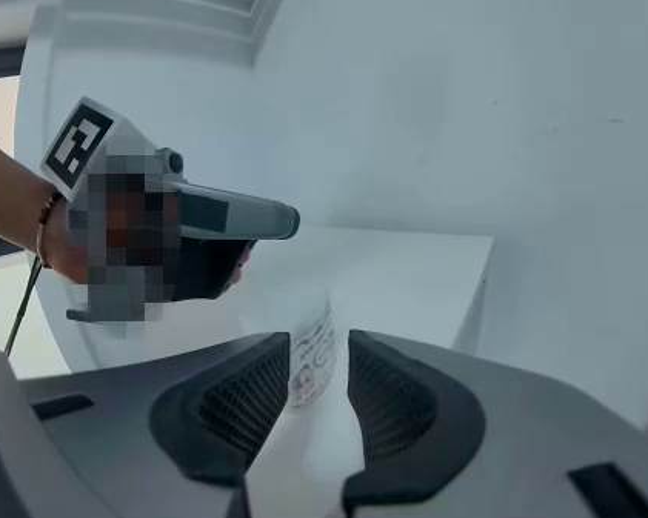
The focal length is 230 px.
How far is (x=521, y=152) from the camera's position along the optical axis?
403mm

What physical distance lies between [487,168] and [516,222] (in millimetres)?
150

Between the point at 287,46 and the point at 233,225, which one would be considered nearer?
the point at 233,225

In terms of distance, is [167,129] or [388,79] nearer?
[388,79]

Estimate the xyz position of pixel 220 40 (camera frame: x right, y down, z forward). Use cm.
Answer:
(-51.8, -104.5, 77.6)

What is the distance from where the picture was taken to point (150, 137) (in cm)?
70.5

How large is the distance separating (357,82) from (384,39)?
159 millimetres

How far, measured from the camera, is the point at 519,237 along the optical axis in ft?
1.534

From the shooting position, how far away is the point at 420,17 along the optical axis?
1.319 ft

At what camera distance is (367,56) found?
550 millimetres

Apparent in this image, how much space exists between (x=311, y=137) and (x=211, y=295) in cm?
79.4

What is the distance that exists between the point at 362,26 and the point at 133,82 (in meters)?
0.899

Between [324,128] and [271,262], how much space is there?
0.527 m

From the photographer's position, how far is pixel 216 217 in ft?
0.413

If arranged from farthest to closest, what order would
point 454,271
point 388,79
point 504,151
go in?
point 388,79 > point 504,151 > point 454,271

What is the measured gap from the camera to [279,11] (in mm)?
686

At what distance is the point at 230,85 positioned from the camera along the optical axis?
34.37 inches

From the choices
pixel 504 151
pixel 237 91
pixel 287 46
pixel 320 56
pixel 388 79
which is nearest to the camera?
pixel 504 151

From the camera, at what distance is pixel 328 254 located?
0.554 meters

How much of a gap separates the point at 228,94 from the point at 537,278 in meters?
1.355

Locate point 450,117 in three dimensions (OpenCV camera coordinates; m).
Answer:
(0.327, -0.351, 0.479)

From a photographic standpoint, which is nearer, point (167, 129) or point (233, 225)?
point (233, 225)

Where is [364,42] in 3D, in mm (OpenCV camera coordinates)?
(129, -676, 535)
